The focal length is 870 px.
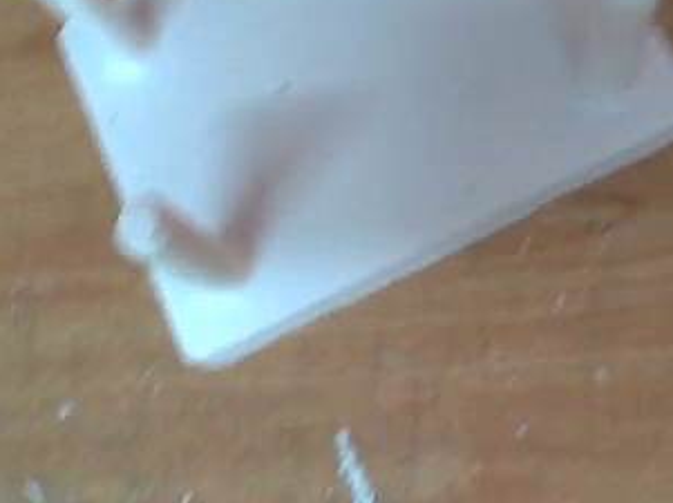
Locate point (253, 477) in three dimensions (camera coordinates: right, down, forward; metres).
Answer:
(-0.023, 0.064, 0.249)

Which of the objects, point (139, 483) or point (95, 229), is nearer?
point (139, 483)

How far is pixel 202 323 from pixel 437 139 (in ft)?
0.276

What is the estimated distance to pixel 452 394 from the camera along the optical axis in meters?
0.244

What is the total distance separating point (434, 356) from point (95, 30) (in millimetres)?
134

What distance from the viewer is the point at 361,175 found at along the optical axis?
0.809 ft

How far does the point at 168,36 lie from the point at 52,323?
9.6 cm

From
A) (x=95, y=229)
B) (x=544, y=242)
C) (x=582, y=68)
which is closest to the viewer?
(x=582, y=68)

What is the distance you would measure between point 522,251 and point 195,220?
94mm

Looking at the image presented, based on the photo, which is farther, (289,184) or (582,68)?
(289,184)

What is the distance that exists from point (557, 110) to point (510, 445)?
0.093 meters

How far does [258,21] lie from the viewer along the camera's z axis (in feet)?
0.864

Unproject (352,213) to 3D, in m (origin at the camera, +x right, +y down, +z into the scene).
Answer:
(0.004, -0.011, 0.245)

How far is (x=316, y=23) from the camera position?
0.851 feet

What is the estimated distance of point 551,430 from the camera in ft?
0.776

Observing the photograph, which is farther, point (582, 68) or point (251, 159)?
point (251, 159)

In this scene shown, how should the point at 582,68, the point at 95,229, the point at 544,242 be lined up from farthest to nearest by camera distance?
1. the point at 95,229
2. the point at 544,242
3. the point at 582,68

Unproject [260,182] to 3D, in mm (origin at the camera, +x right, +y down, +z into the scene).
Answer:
(-22, -20, 252)

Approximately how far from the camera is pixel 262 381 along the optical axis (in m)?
0.255

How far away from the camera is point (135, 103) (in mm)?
265

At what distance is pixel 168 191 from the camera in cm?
25.7

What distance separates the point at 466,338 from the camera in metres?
0.246

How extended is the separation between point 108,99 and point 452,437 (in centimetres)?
14.4
